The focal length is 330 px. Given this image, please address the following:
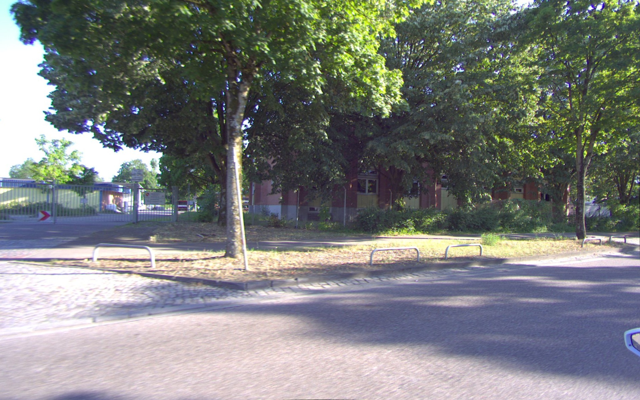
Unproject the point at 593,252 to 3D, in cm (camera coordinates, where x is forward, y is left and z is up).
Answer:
(1160, -956, -172)

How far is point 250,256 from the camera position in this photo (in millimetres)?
7767

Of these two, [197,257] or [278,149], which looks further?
[278,149]

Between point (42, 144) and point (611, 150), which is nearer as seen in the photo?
point (611, 150)

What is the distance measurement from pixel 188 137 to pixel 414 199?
917 inches

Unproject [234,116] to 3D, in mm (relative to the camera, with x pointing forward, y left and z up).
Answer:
(8017, 2142, 2007)

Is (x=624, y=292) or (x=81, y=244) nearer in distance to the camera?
(x=624, y=292)

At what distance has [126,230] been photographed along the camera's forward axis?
12867mm

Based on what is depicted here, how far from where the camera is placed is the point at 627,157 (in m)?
28.5

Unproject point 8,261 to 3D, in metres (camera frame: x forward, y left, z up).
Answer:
(6.98, 6.67, -1.22)

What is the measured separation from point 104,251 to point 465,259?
958cm

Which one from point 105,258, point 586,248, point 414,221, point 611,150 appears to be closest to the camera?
point 105,258

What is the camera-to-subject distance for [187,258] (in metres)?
7.67

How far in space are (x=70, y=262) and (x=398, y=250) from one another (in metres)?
8.37

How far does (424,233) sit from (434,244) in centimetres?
448

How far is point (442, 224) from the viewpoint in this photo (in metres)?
19.0

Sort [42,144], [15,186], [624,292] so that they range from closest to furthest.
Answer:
1. [624,292]
2. [42,144]
3. [15,186]

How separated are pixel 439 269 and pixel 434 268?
123 mm

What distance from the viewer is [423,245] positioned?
1117 centimetres

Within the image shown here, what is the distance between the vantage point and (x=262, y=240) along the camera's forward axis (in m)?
11.7

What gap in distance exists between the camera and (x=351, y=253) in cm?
928

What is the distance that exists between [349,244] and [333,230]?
451cm

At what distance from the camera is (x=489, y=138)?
1656 cm
